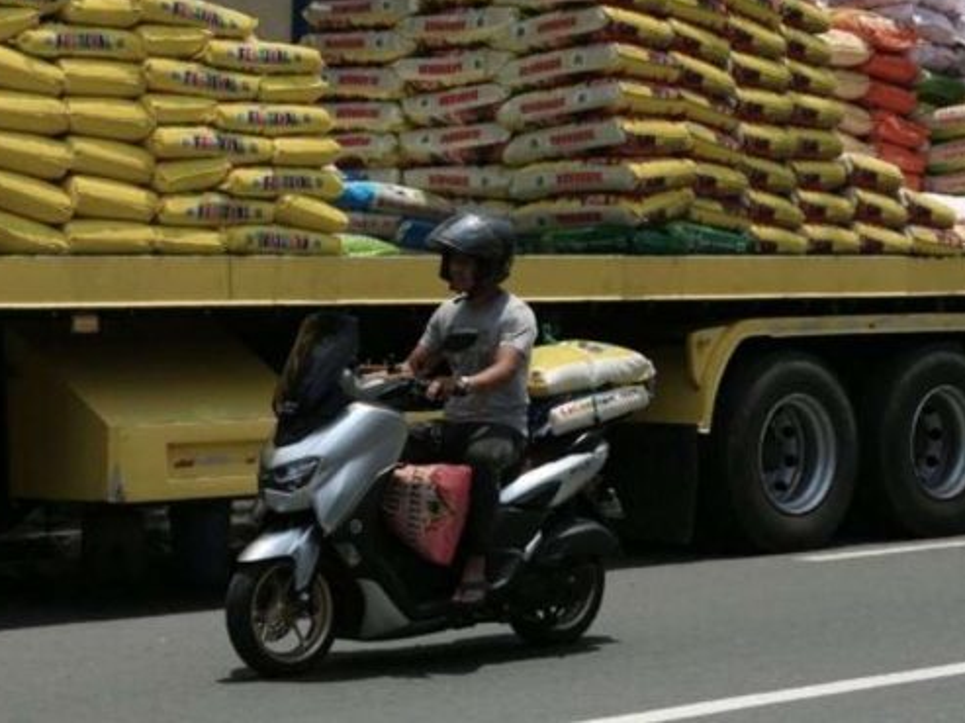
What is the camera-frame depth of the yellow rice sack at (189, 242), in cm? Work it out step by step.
Edge pixels: (154, 240), (224, 243)
Actual size across the view ≈ 29.9 cm
Size in the image = √((224 − 154)² + (243 − 240)²) = 70 px
Focal length ≈ 2340 px
Depth = focal length × actual size ÷ size in the image = 2340 × 29.9 ÷ 70 = 999.5 cm
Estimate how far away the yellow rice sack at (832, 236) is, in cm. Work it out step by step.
Edge pixels: (805, 235), (861, 239)
Actual size across the view ≈ 31.2 cm
Size in the image = √((861 − 805)² + (239 − 235)²) = 56 px
Depth = focal length × actual size ÷ size in the image = 2340 × 31.2 ÷ 56 = 1303.7 cm
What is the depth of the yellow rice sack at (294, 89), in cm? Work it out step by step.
Edge pixels: (259, 89), (327, 89)
Actual size across the view ≈ 30.6 cm
Size in the image = 327 − 259 = 68 px
Depth = focal length × actual size ÷ size in the image = 2340 × 30.6 ÷ 68 = 1053.0 cm
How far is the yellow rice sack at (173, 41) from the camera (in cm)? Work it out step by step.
Edge pixels: (134, 31), (211, 36)
Actual size across the view ≈ 33.6 cm
Size in the image = √((211 − 134)² + (36 − 31)²) = 77 px
Depth = focal length × actual size ÷ size in the image = 2340 × 33.6 ÷ 77 = 1021.1 cm
